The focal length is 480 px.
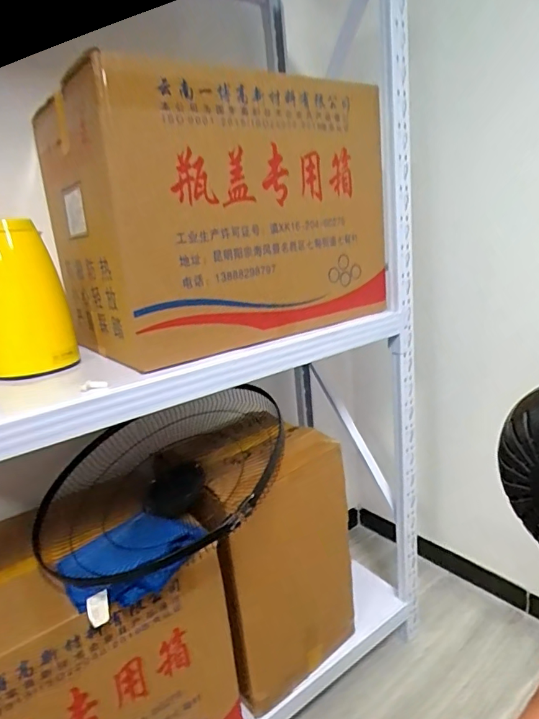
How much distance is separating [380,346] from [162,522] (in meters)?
0.910

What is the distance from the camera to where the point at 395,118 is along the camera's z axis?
38.21 inches

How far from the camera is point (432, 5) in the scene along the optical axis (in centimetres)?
120.4

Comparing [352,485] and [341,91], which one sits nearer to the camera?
[341,91]

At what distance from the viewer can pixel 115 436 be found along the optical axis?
1.087 meters

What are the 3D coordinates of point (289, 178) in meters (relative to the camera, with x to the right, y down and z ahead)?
(0.034, -0.317, 0.839)

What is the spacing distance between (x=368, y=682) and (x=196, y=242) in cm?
125.4

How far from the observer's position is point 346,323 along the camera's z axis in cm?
97.8

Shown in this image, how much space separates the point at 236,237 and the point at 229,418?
46.5cm

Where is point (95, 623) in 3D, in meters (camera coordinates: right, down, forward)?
(-0.258, 0.393, 0.713)

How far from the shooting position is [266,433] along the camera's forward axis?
1.088 m

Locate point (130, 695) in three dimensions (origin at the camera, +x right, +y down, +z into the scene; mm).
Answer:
(-232, 559, 797)

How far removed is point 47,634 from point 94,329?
517mm

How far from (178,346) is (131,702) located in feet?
1.973

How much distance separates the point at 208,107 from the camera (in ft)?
2.394

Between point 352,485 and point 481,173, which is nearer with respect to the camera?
point 481,173

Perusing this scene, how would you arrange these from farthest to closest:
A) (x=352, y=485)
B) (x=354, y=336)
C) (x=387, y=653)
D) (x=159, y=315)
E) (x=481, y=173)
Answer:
(x=352, y=485)
(x=481, y=173)
(x=387, y=653)
(x=354, y=336)
(x=159, y=315)

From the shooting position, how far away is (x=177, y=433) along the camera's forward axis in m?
1.116

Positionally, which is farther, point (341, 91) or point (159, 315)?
point (341, 91)

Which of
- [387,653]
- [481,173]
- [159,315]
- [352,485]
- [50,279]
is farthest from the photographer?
[352,485]

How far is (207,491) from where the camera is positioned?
34.88 inches

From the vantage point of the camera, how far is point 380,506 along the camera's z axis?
1.826 m

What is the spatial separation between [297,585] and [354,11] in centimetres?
116.7
